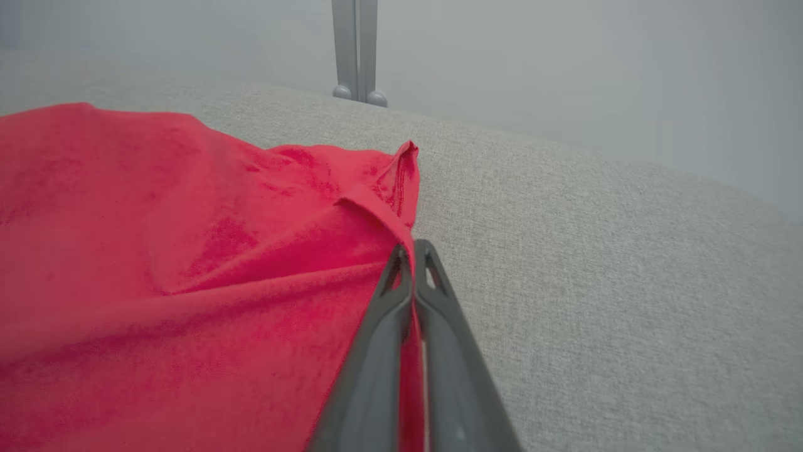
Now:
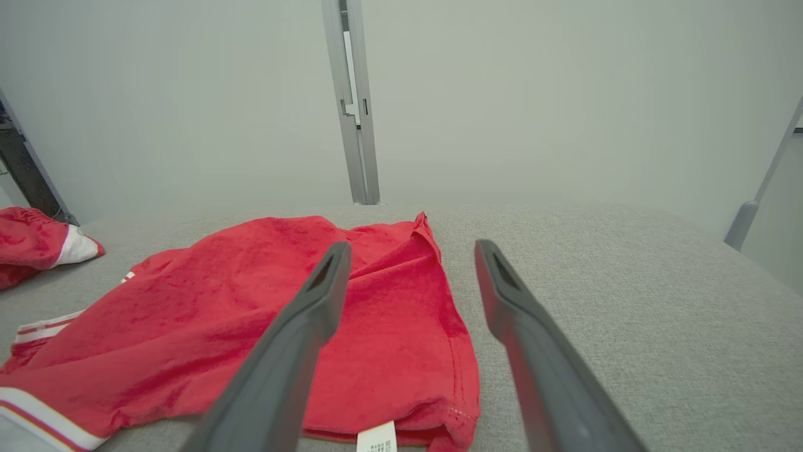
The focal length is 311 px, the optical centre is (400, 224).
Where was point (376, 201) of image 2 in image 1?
[370, 89]
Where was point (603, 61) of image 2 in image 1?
out of view
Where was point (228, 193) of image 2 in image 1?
[172, 39]
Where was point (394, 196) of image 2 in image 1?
[395, 89]
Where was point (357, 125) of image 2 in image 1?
out of view
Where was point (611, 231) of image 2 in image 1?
[727, 248]
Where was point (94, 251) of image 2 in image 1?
out of view
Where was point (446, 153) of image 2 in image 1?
[483, 36]
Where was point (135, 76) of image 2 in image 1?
out of view
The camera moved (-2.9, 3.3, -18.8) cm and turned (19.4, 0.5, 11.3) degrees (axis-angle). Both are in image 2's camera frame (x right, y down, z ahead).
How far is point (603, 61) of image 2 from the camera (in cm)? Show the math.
Same point in image 1: out of view, so can't triangulate
Depth ≈ 62.7 cm
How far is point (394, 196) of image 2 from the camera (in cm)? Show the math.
Same point in image 1: (395, 89)
Lens distortion: small
Without the rotation = (395, 89) rotated by (-19.4, -0.5, -11.3) degrees = (378, 205)
Parallax in x = 378 − 394 = -16 px
Pixels from centre = 378 − 400 = -22 px
Depth = (focal length × move right − pixels from centre × move ahead) / parallax = (311 × (-2.9) − (-22) × (-18.8)) / (-16) = (-901.9 − 413.6) / (-16) = -1315.5 / (-16) = 82.2 cm
